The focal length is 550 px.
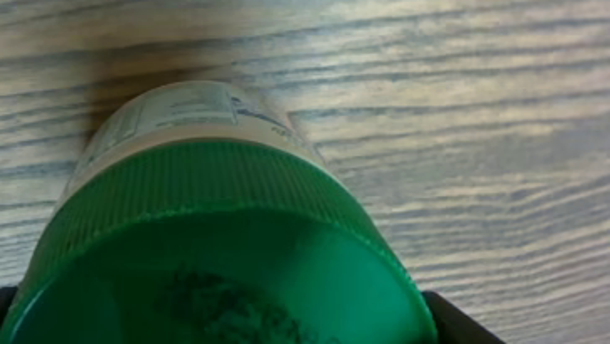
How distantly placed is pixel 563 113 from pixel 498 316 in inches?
2.76

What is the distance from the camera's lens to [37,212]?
14.6 centimetres

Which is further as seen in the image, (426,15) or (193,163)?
(426,15)

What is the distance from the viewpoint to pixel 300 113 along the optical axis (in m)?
0.156

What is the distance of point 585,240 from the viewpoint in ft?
0.639

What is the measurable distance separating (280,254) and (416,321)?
0.023 metres

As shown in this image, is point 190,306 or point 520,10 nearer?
point 190,306

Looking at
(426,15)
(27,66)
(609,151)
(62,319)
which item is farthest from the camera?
(609,151)

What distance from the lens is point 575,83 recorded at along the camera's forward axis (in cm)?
17.4

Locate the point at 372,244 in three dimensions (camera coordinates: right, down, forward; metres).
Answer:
(0.009, 0.010, 0.077)

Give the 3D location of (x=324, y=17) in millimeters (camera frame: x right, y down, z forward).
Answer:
(5, -42, 149)

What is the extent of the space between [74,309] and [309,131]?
10.0 centimetres

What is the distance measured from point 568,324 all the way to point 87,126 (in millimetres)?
172

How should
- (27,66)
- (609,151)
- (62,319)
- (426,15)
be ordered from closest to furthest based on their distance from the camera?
(62,319) → (27,66) → (426,15) → (609,151)

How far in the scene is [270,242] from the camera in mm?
71

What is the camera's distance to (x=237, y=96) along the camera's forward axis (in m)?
0.135

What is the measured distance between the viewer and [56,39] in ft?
0.435

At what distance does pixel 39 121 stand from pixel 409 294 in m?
0.108

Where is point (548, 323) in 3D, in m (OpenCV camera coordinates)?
(0.081, 0.050, 0.202)

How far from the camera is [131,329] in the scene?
0.070 m

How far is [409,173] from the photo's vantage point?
0.561 ft

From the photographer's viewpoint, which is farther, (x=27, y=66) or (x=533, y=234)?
(x=533, y=234)

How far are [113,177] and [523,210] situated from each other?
143 millimetres
